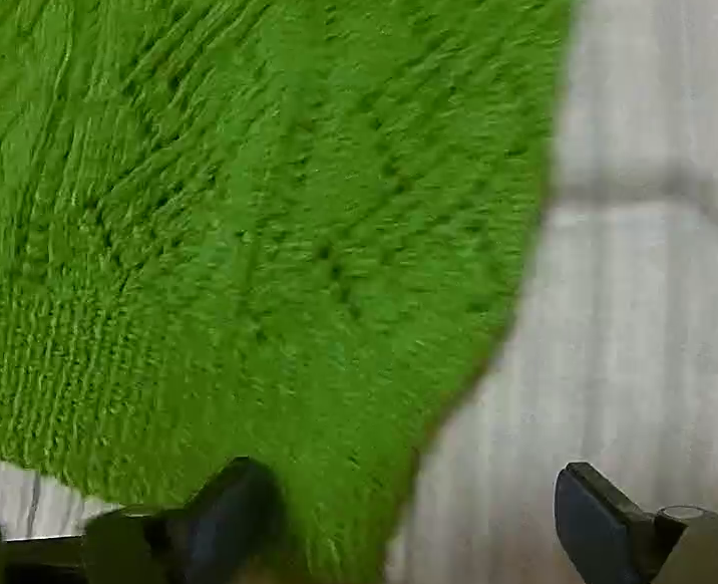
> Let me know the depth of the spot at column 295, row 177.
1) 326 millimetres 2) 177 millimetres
2
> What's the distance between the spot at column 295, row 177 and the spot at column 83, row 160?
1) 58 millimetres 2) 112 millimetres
1
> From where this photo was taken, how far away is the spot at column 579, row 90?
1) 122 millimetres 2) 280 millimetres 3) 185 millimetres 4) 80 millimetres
3
